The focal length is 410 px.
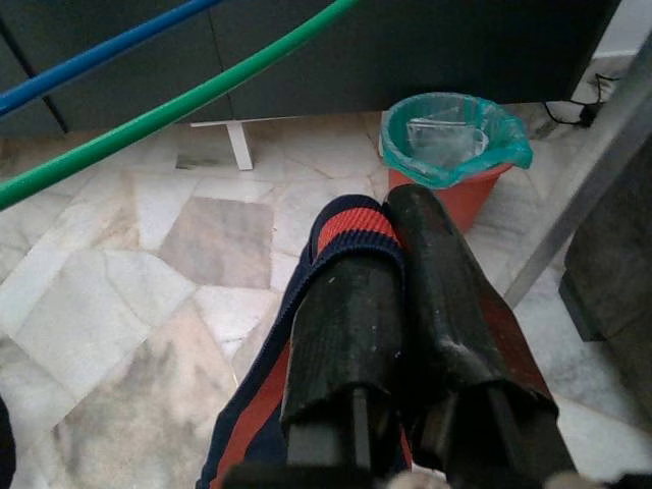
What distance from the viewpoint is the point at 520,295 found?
34.0cm

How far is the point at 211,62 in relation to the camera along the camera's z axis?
0.80 metres

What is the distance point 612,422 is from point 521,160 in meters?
0.48

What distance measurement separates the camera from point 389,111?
837 mm

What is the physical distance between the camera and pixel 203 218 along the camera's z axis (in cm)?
102.5

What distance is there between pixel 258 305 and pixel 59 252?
518 mm

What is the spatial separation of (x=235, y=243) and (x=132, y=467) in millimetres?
483

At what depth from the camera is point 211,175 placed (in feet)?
3.67

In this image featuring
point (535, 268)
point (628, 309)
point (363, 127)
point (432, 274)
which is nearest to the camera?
point (432, 274)

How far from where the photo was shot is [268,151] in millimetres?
1169

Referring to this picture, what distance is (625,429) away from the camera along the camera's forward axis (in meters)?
0.70

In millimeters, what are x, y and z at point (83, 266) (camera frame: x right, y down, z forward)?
(-570, 65, 948)

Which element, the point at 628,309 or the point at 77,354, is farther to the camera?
the point at 77,354

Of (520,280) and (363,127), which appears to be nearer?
(520,280)

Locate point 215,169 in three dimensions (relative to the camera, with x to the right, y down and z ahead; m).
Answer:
(-0.311, -0.190, 1.131)

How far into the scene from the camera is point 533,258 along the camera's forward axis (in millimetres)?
310

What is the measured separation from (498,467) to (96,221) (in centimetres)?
114.6

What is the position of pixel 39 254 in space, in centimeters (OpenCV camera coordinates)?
(-69.2, 3.7, 97.5)

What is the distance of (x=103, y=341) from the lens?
2.735 ft

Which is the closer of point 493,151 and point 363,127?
point 493,151

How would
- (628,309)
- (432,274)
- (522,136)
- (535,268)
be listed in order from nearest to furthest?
(432,274) < (535,268) < (628,309) < (522,136)

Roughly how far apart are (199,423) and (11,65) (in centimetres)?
75.8

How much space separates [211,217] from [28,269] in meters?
0.43
